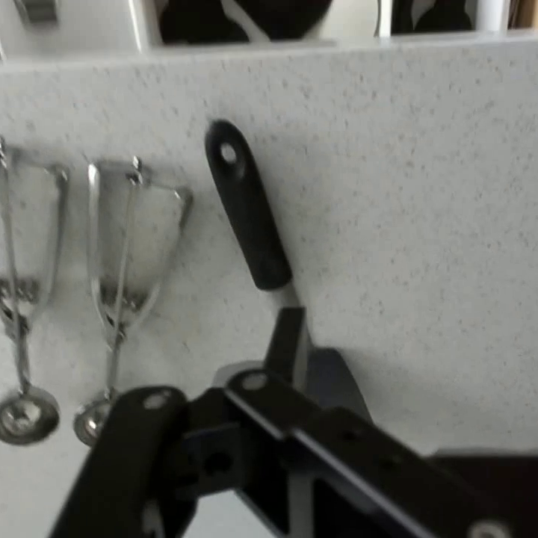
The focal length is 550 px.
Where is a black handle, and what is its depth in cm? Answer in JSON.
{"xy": [232, 161], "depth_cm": 34.4}
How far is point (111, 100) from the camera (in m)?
0.32
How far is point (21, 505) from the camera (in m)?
0.45
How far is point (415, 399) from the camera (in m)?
0.48
